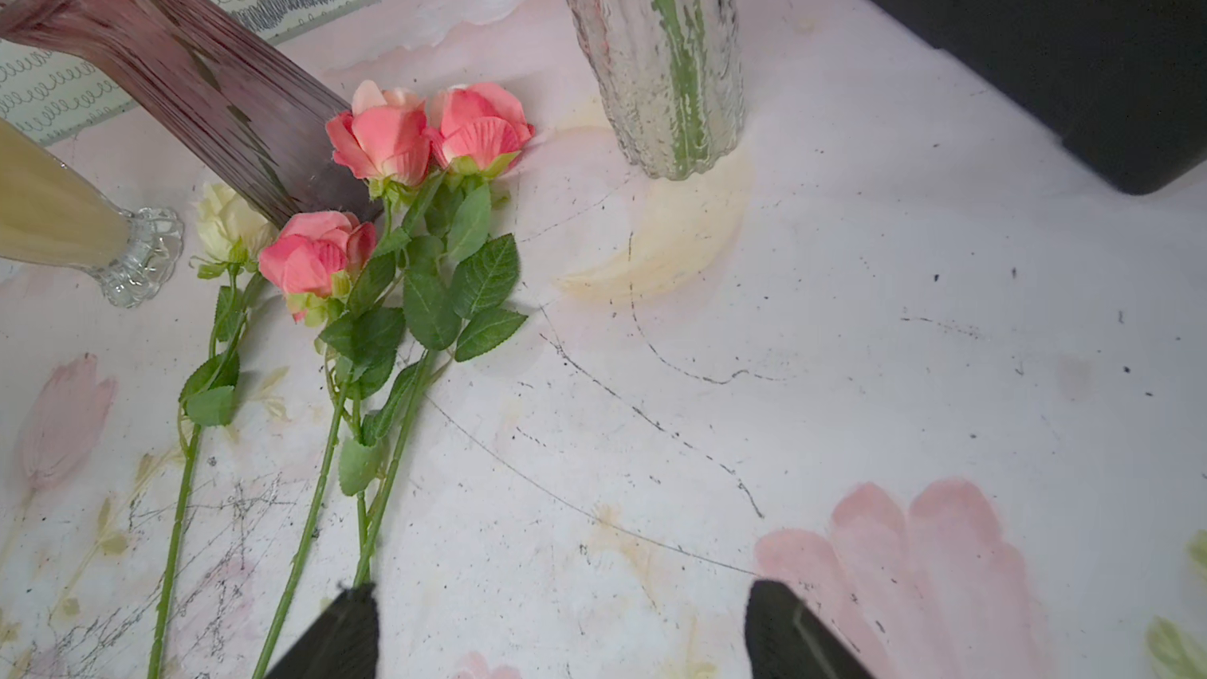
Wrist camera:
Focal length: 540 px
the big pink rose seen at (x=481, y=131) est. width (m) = 0.065
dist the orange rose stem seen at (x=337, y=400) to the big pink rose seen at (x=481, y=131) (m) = 0.187
